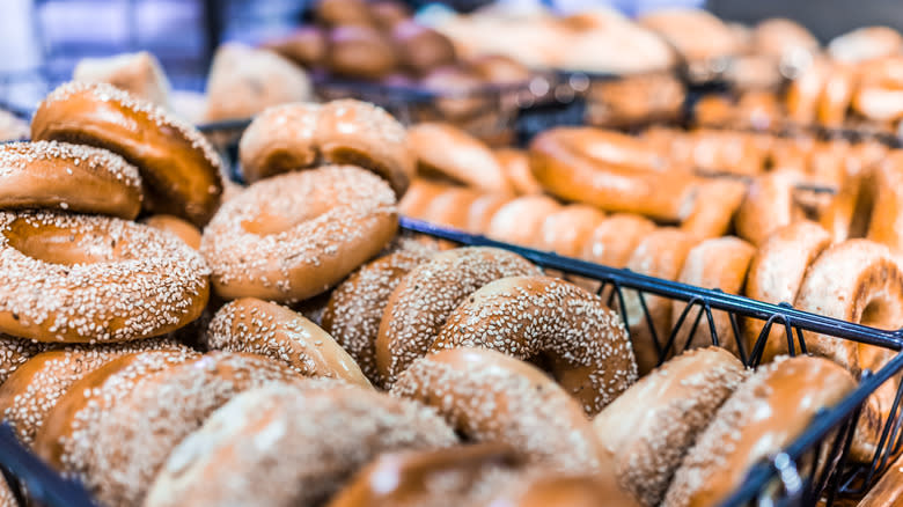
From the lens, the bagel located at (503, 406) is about 408 millimetres away.
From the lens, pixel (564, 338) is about 518 millimetres away.
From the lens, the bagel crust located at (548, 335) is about 512 millimetres away.
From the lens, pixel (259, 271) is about 574 millimetres away.
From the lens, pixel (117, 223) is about 571 millimetres away.
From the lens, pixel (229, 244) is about 589 millimetres away.
